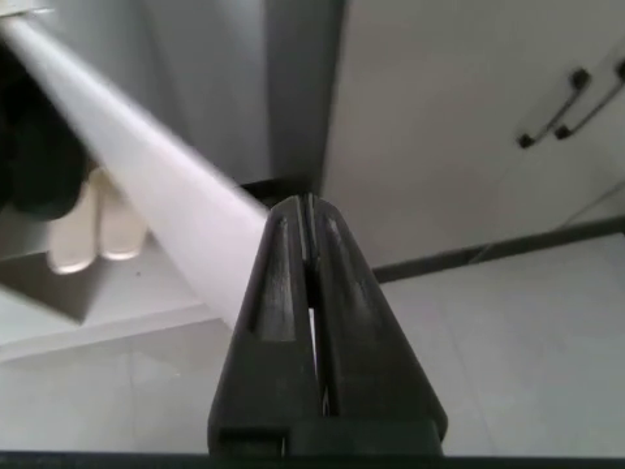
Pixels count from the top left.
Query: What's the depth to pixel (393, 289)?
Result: Its depth is about 1084 millimetres.
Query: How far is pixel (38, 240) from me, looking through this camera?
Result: 646 millimetres.
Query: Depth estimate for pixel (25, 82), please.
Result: 440 millimetres, roughly.
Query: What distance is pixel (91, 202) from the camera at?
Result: That's 666 millimetres.
